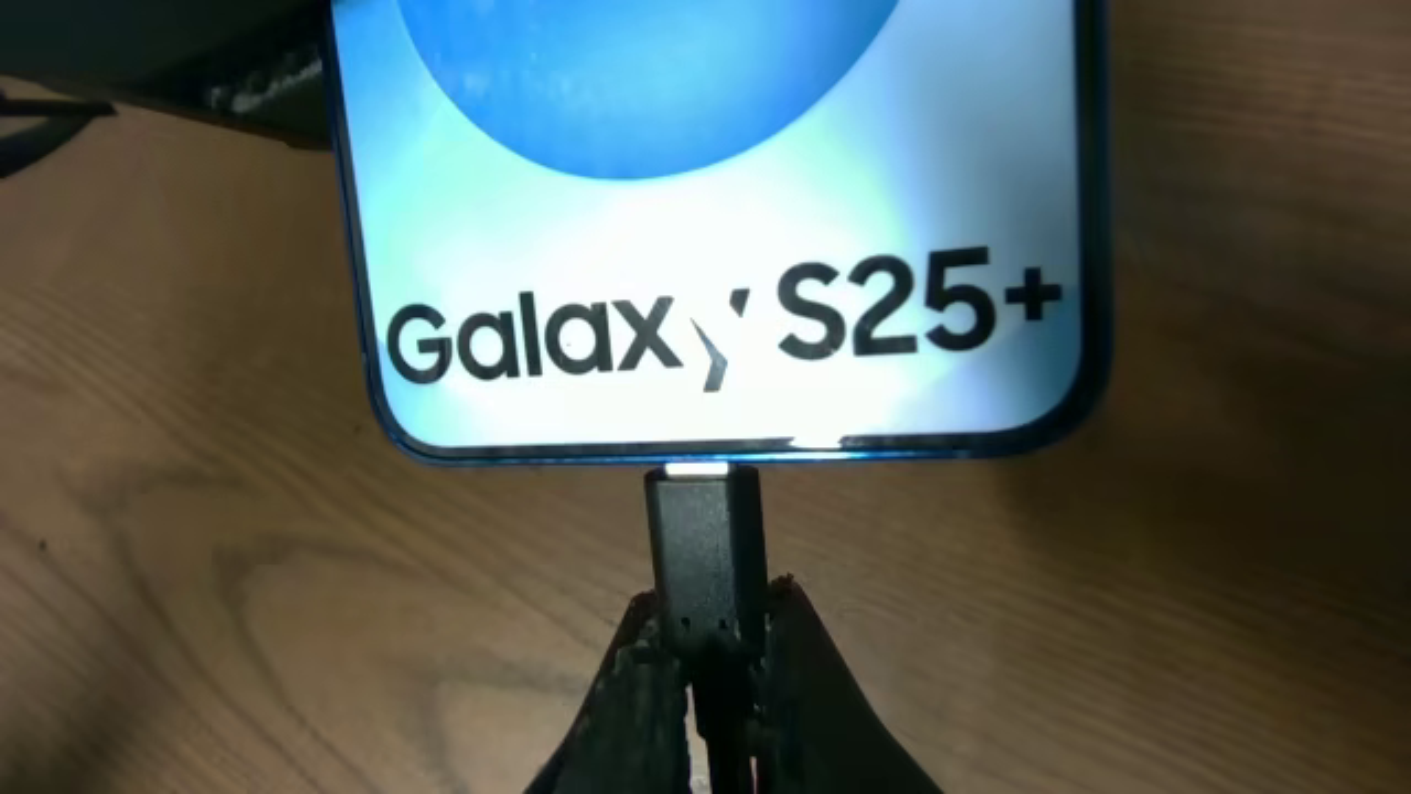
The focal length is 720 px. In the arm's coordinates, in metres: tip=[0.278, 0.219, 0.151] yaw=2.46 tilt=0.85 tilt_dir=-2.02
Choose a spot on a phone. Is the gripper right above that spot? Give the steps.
Phone: pixel (728, 212)
Going straight down, the gripper lands at: (697, 656)
Error right in the image ≈ 0.014 m
Error up in the image ≈ 0.036 m
Image right, in the arm's axes = (cos(yaw), sin(yaw)) = (cos(2.46), sin(2.46)) = (-0.777, 0.630)
Image up, in the arm's axes = (-sin(yaw), cos(yaw)) = (-0.630, -0.777)
Move = error right * image right + error up * image up = 0.014 * (-0.777, 0.630) + 0.036 * (-0.630, -0.777) = (-0.034, -0.019) m
Goal = tip + move = (0.278, 0.219) + (-0.034, -0.019) = (0.244, 0.200) m
Length of the move = sqrt((-0.034)^2 + (-0.019)^2) = 0.039 m
Lined up (within 0.02 m)? 0.039 >= 0.02, so no
